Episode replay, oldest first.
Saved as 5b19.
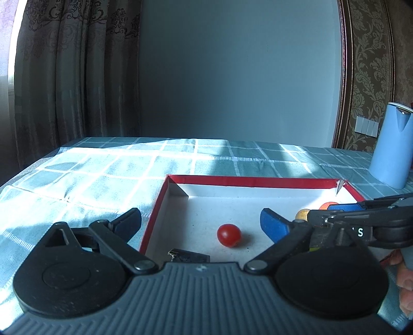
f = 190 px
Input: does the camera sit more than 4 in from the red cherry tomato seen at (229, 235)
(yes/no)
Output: Yes
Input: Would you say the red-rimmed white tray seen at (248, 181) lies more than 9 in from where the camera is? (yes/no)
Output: Yes
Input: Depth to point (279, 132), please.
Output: 40.7 in
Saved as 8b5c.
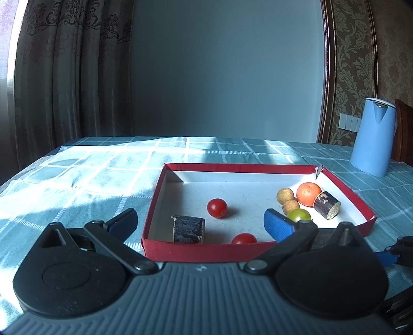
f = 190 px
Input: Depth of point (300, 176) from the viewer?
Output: 13.9 in
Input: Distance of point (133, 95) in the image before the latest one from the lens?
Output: 45.2 in
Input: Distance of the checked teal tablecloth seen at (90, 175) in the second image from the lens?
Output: 13.3 in
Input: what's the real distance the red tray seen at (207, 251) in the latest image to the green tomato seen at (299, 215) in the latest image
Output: 5.0 in
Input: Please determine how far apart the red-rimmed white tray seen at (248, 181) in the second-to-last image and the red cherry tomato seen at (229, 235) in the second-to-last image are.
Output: 4.6 in
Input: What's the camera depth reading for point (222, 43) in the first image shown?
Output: 36.9 in
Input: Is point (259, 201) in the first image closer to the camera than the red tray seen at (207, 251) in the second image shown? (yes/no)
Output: No
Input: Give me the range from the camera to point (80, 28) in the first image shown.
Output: 22.8 in
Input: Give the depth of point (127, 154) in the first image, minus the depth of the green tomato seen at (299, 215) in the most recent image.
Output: 8.9 in
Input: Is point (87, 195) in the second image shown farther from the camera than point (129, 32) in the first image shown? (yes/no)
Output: No
